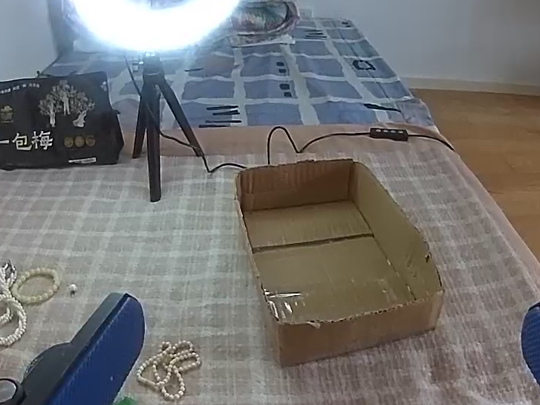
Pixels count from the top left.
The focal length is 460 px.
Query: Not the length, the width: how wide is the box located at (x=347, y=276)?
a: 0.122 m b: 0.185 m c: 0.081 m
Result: b
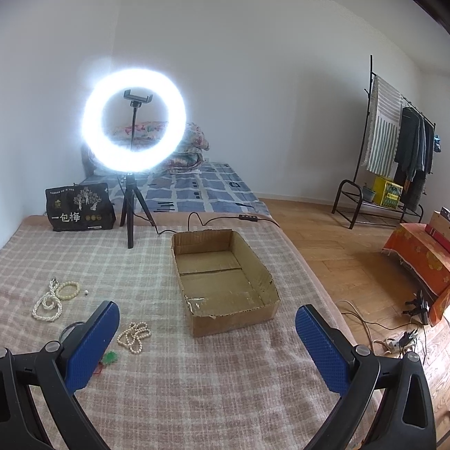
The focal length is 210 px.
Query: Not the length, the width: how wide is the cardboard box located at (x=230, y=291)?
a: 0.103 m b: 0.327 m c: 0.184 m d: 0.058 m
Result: c
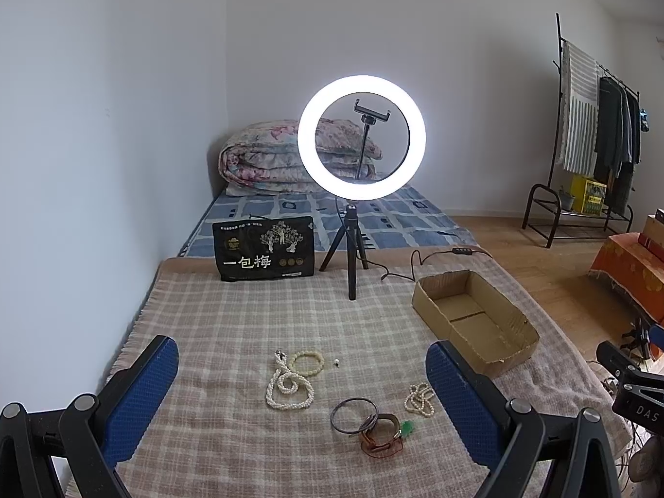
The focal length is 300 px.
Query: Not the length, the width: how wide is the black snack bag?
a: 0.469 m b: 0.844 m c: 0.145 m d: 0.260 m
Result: c
